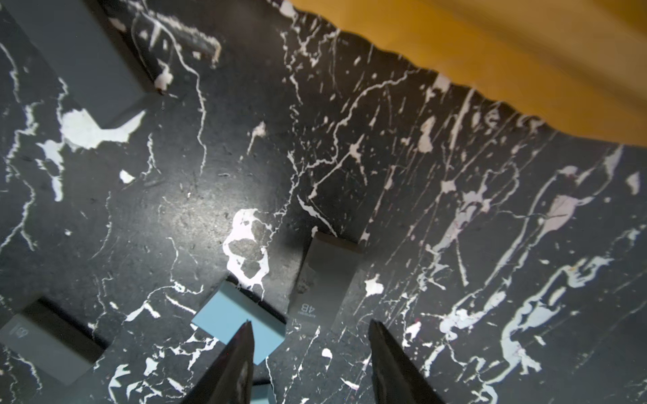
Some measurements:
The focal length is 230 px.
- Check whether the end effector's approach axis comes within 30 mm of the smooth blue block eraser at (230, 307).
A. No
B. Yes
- A
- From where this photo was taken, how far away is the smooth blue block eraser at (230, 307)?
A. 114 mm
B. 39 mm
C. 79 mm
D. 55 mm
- A
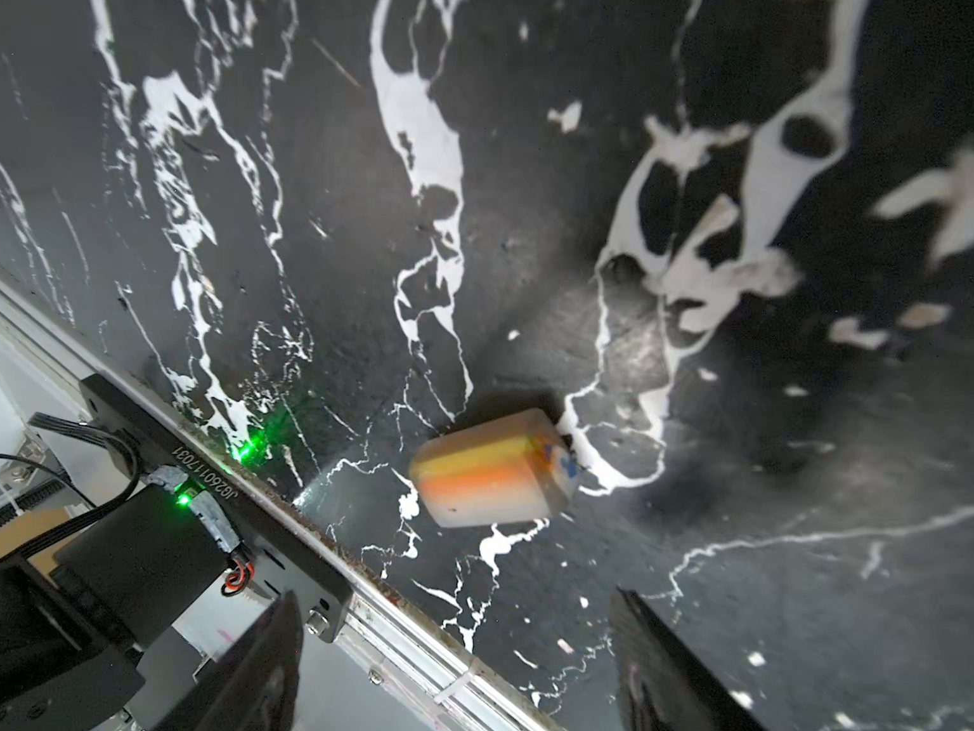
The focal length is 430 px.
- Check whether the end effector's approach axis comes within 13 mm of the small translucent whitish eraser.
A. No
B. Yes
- A
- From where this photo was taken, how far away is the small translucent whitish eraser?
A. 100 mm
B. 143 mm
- A
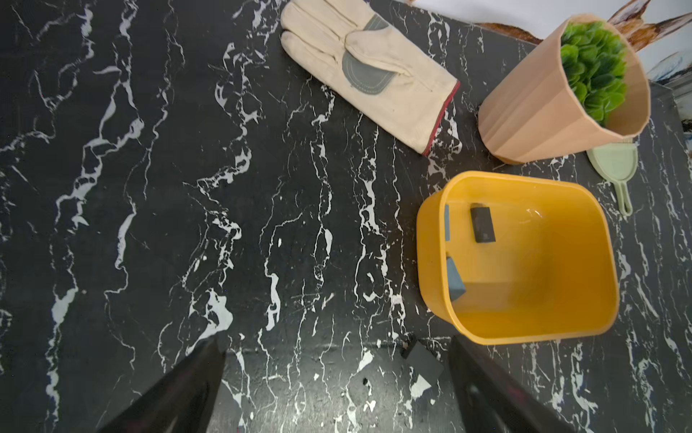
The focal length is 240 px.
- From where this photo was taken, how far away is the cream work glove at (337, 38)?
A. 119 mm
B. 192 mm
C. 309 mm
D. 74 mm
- C
